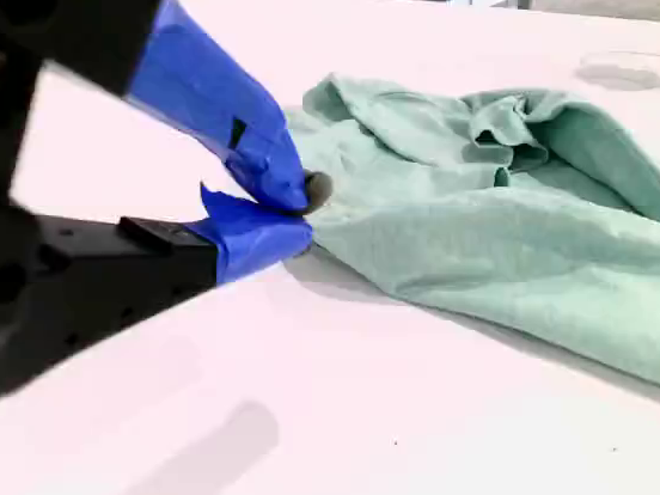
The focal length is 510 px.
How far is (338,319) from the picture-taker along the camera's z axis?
0.182 m

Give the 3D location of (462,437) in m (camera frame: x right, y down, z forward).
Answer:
(0.035, 0.055, 0.138)

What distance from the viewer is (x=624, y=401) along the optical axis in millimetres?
144

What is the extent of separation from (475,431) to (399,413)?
0.068ft

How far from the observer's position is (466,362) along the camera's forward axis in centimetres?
16.1

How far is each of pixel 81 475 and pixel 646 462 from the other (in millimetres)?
141

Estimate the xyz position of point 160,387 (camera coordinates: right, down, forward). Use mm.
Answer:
(-51, 47, 162)

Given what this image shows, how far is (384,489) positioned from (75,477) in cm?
7.8

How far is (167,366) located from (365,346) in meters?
0.063

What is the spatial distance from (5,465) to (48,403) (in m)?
0.021

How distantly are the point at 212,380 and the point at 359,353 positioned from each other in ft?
0.152

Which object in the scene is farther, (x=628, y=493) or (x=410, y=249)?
(x=410, y=249)

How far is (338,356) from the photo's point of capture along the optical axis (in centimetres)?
16.8

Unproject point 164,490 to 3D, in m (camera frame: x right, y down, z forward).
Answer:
(-0.040, 0.065, 0.133)

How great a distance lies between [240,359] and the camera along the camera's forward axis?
17.0cm

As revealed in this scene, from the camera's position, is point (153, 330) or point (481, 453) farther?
point (153, 330)

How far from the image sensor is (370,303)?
0.619 ft

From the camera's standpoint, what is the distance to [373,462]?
0.440 ft

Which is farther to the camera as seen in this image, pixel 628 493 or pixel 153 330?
pixel 153 330

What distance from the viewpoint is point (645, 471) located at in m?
0.126

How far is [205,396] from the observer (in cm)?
15.8
